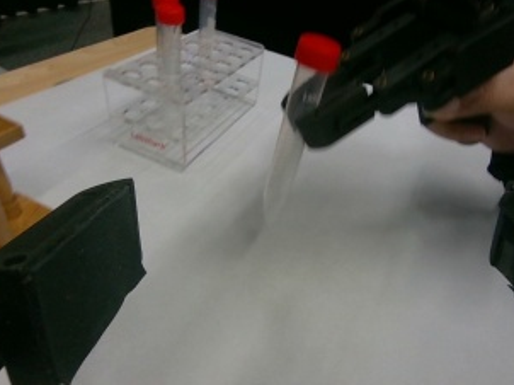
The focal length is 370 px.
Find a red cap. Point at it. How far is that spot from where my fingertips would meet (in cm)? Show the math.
Where the fingertips would meet: pixel (312, 205), depth: about 11.4 cm
Red cap: pixel (317, 48), depth: about 17.2 cm
Forward = object depth - fingertip depth = 17.2 - 11.4 = 5.8 cm
Right of the fingertips: about 0.7 cm
Down from the fingertips: about -6.9 cm
Straight-line distance = sqrt(forward^2 + right^2 + down^2) = sqrt(5.8^2 + 0.7^2 + (-6.9)^2) = 9.0 cm
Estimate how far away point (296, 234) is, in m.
0.301
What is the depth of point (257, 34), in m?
1.211
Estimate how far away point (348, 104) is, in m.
0.192
